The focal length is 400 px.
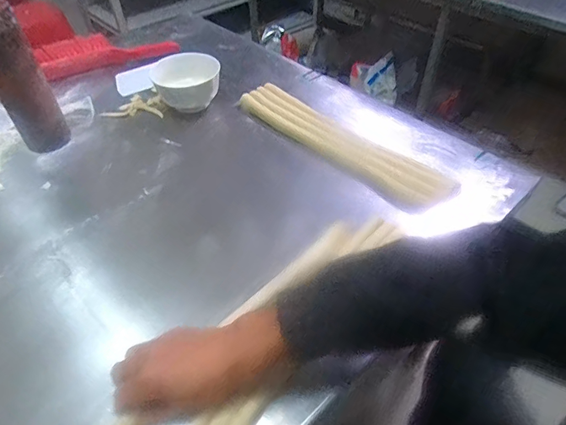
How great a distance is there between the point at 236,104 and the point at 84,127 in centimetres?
30.8

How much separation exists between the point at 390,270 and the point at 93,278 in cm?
43.0

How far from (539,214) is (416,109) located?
1004 mm

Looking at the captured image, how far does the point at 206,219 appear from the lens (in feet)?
2.175

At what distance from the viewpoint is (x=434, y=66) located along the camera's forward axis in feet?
5.832

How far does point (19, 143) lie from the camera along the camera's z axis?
0.746 meters

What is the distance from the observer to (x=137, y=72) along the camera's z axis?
89.5 cm

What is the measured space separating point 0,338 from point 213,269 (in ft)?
0.961

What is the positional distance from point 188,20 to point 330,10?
5.916ft

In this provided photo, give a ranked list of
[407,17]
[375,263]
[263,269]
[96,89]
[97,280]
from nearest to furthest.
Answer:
[375,263] < [97,280] < [263,269] < [96,89] < [407,17]

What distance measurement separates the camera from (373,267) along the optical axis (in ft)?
1.279

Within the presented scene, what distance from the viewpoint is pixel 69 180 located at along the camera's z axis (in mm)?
684

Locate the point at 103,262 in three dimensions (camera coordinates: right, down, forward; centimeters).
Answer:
(-26.7, 7.4, 59.5)

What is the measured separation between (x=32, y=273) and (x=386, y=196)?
0.536 metres

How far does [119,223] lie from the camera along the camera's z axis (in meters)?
0.618

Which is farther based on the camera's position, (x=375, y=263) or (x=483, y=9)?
(x=483, y=9)

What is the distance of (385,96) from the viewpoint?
1778mm

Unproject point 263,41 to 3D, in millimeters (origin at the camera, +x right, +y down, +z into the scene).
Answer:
(-112, -983, 2293)

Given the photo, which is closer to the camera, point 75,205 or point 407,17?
point 75,205

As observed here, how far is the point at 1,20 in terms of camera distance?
59.1 centimetres

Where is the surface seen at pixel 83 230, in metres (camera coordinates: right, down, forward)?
(-0.304, 0.028, 0.608)

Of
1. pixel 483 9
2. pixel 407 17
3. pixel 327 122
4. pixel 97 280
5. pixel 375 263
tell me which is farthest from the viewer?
pixel 407 17
